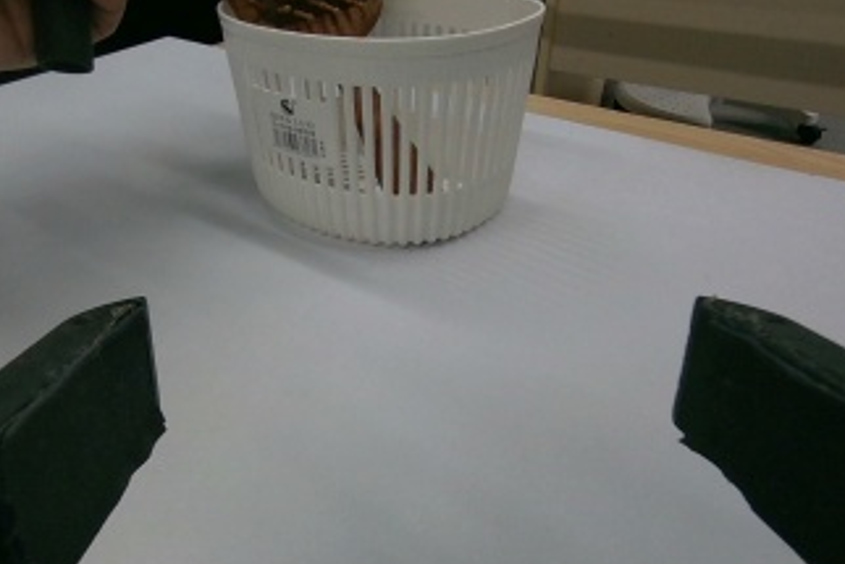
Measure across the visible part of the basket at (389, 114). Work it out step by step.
Physical span ≈ 14.1 cm
Edges: (244, 134), (527, 92)
Span in pixels = sqrt((527 - 244)^2 + (134 - 92)^2) = 286 px
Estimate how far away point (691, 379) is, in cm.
8.6
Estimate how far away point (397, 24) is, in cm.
32.7
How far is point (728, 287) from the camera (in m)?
0.255
